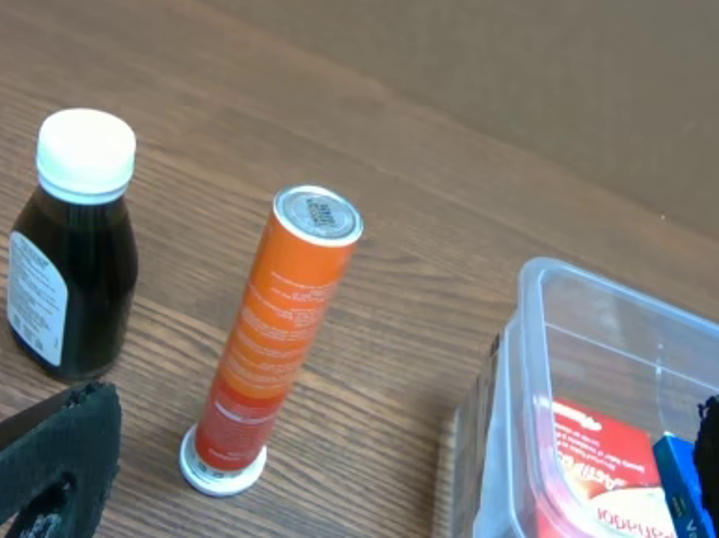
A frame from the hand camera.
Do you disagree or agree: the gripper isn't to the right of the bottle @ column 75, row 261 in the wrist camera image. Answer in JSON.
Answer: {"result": "disagree"}
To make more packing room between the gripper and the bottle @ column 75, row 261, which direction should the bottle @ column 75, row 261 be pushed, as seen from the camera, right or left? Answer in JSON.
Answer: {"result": "left"}
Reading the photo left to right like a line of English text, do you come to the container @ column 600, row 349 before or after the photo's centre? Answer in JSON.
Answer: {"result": "after"}
